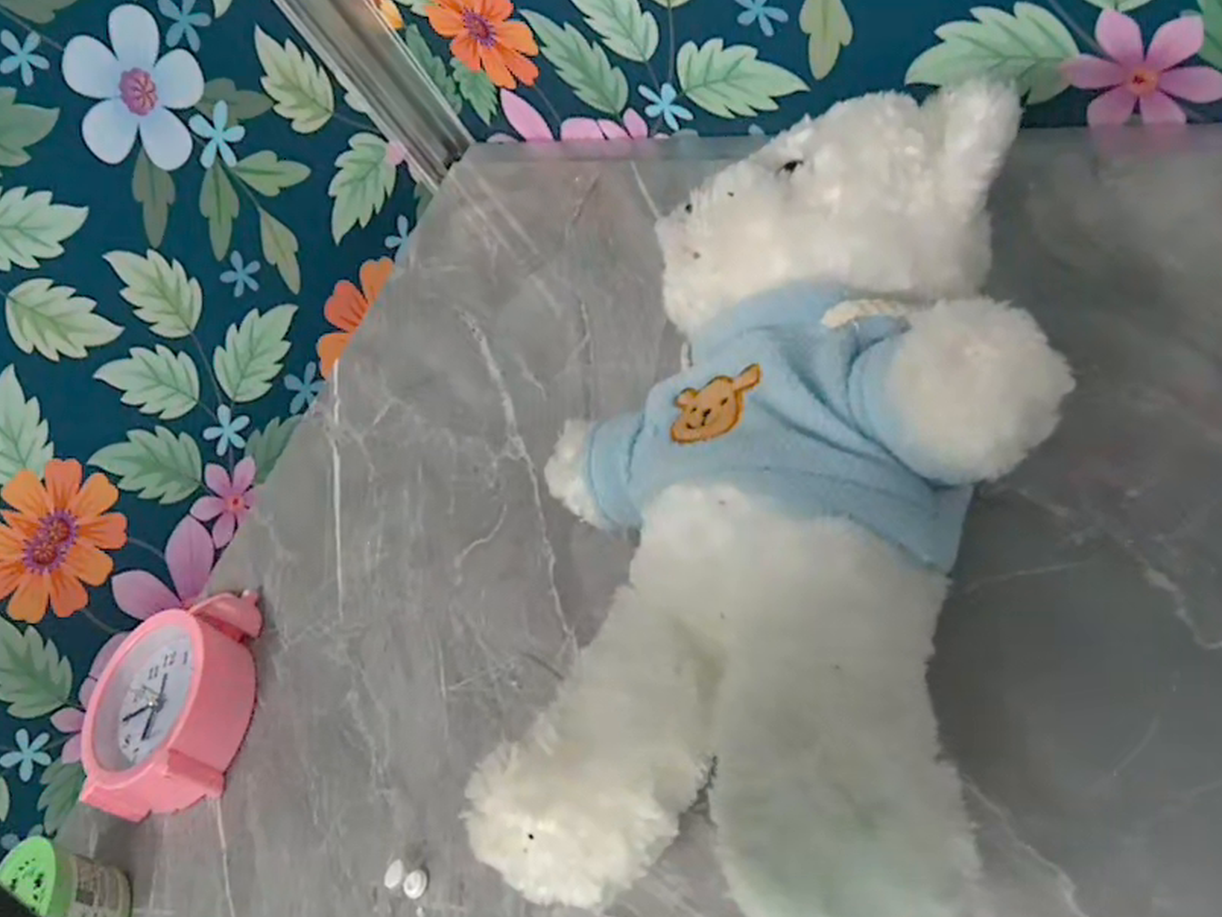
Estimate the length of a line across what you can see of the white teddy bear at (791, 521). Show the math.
Physical size ≈ 25.8 cm
Opposite edges: (717, 853), (888, 95)
Apparent size = √((888 - 717)² + (853 - 95)²) = 777 px
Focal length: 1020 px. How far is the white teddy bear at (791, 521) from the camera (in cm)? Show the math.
Distance from the camera = focal length × physical size / apparent size = 1020 × 25.8 / 777 = 33.9 cm
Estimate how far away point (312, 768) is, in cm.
54.5
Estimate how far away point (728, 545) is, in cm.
33.8
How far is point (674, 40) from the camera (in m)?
0.55
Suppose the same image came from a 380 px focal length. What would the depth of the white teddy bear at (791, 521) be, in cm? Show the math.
Distance from the camera = focal length × physical size / apparent size = 380 × 25.8 / 777 = 12.6 cm
